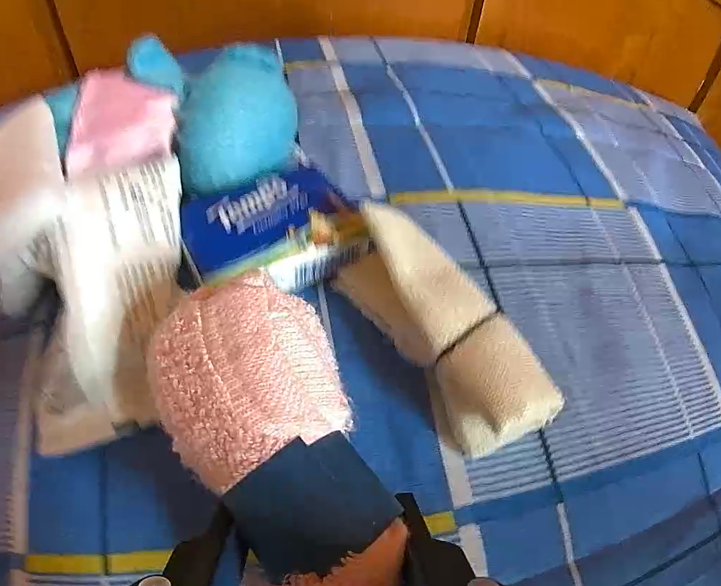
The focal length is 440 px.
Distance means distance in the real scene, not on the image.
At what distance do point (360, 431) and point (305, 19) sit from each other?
14.31 inches

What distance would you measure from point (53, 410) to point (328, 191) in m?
0.14

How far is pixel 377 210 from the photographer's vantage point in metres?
0.17

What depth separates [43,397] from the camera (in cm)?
13.0

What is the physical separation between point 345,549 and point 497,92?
33.3 cm

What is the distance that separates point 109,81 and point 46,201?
9.4 centimetres

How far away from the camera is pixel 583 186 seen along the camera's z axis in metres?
0.26

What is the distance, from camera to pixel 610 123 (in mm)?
321

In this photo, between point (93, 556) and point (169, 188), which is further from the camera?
point (169, 188)

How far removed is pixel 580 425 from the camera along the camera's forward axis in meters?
0.17

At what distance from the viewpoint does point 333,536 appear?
3.50 inches

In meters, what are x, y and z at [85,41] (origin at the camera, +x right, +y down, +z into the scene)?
(-0.233, -0.246, 0.297)

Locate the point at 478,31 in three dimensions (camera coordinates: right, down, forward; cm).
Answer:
(12.3, -27.0, 38.1)

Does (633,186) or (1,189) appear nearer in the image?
(1,189)

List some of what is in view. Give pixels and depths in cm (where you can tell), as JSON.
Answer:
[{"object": "dark blue band", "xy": [313, 510]}, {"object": "tissue pack", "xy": [262, 223], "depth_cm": 17.8}]

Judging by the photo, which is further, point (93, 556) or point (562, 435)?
point (562, 435)

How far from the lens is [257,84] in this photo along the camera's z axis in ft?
0.62

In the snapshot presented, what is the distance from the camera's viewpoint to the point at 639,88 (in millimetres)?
437
